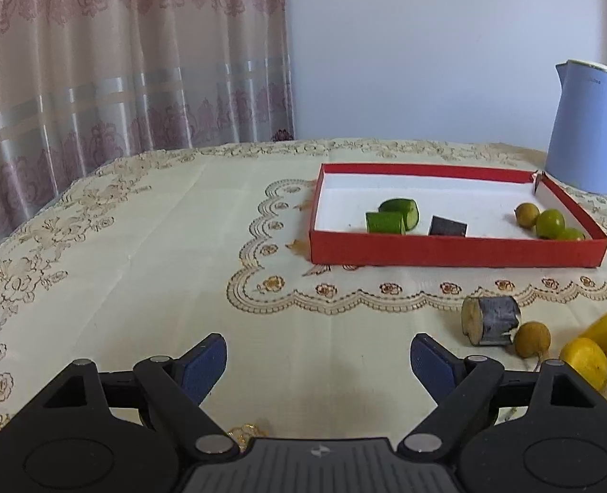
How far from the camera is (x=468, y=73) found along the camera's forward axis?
40.20 inches

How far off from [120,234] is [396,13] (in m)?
1.154

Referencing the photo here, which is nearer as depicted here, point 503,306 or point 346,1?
point 503,306

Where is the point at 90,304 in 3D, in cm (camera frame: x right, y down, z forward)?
(-19.3, 5.1, 27.8)

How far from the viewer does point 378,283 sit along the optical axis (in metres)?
0.293

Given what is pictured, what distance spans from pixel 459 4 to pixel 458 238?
1.082 metres

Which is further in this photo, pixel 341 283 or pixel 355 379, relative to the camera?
pixel 341 283

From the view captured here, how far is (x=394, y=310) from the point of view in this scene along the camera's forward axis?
0.262 metres

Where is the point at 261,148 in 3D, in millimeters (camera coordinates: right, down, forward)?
(-81, -189, 665)

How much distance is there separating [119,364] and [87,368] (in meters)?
0.161

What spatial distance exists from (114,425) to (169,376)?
3.0cm

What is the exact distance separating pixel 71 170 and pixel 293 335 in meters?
0.779

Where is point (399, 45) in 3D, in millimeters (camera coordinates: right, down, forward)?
(330, -711, 1079)

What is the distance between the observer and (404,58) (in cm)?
109.5

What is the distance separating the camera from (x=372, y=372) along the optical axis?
0.695ft

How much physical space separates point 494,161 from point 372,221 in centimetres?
42.1

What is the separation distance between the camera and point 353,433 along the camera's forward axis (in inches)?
6.86

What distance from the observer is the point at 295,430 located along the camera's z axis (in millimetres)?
178

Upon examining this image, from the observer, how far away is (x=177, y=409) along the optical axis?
7.1 centimetres

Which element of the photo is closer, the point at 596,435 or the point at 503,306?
the point at 596,435

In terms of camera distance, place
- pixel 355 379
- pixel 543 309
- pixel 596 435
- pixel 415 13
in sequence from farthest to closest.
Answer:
pixel 415 13
pixel 543 309
pixel 355 379
pixel 596 435

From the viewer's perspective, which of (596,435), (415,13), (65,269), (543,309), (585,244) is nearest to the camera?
(596,435)

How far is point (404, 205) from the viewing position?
349mm
